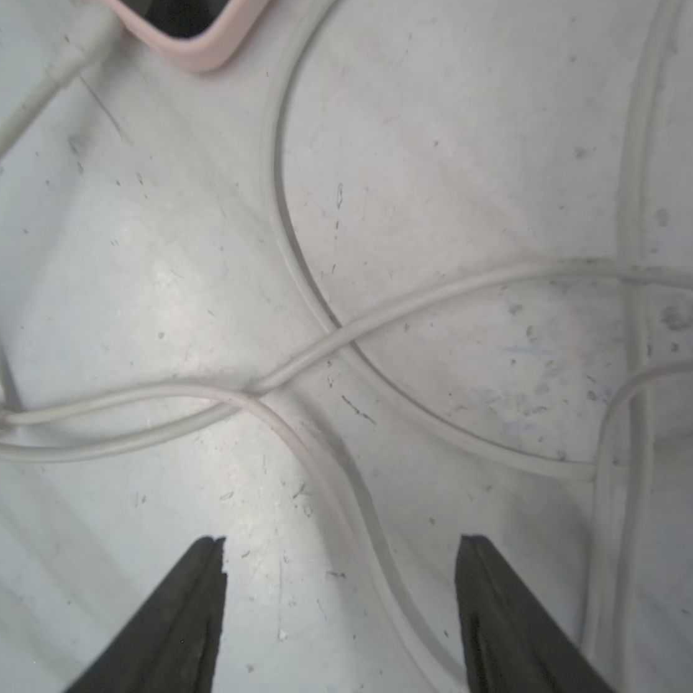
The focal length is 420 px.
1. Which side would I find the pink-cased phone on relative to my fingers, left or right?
left
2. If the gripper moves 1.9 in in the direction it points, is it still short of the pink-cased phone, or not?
yes
